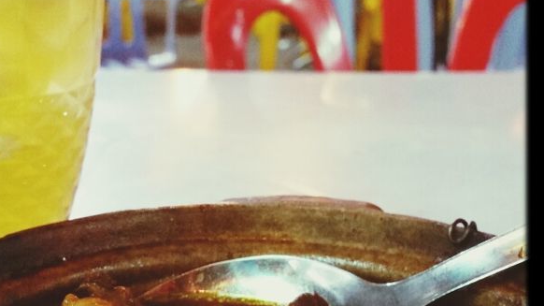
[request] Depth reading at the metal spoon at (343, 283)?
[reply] approx. 0.467 m
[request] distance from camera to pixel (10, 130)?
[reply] approx. 0.515 m
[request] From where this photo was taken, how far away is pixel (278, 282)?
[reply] approx. 0.474 m
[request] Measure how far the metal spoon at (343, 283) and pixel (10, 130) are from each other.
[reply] approx. 0.145 m
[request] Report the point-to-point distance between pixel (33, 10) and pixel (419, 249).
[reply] approx. 0.171 m
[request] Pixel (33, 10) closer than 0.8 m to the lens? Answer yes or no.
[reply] yes
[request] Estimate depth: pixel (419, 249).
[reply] approx. 0.475 m
